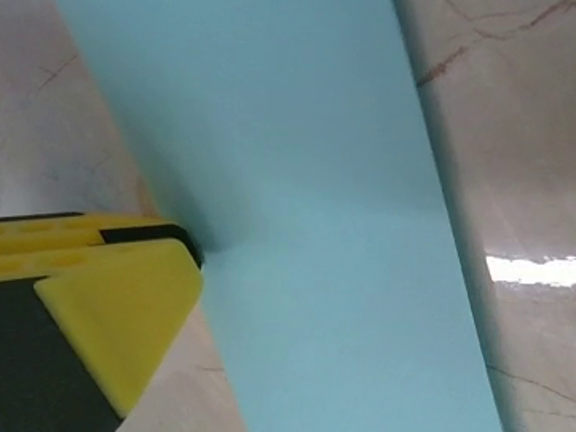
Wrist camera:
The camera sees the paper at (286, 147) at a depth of 13.7cm.
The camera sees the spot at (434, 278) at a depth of 12.3cm.
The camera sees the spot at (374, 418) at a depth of 15.6cm.
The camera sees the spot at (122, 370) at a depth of 13.8cm.
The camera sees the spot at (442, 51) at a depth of 10.3cm.
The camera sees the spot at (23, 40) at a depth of 19.3cm.
